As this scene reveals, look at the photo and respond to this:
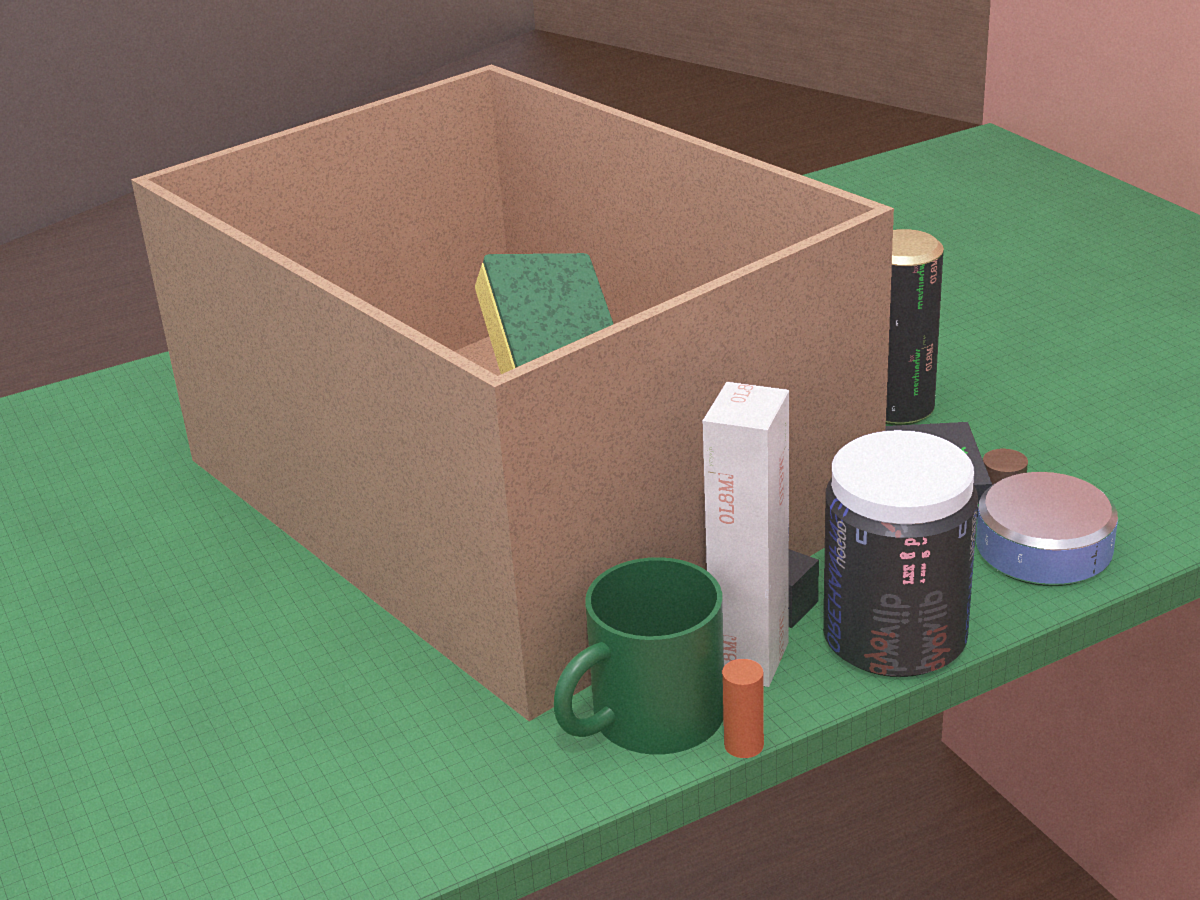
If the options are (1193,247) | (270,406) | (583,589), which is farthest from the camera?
(1193,247)

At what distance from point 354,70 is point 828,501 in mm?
3593

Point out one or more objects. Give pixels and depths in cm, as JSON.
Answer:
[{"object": "jar", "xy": [899, 553], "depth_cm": 91.7}, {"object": "can", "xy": [1046, 528], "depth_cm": 102.7}]

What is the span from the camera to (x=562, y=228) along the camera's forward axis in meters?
1.26

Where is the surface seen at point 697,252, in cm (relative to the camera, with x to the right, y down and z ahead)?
(6.7, -13.6, 114.6)

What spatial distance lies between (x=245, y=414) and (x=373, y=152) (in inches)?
9.11

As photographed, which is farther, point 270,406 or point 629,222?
point 629,222

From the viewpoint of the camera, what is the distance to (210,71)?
396.4 centimetres

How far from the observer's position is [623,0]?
14.810 feet

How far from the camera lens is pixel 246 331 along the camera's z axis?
1.05m

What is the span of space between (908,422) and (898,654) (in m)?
0.29

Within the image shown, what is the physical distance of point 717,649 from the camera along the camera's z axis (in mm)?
912

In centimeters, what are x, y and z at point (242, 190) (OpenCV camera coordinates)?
(-24.8, -18.0, 115.6)

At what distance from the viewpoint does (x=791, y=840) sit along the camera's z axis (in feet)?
6.61

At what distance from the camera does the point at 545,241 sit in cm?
128.5

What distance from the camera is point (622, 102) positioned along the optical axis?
4.22 meters

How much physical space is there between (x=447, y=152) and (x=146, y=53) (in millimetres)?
2800
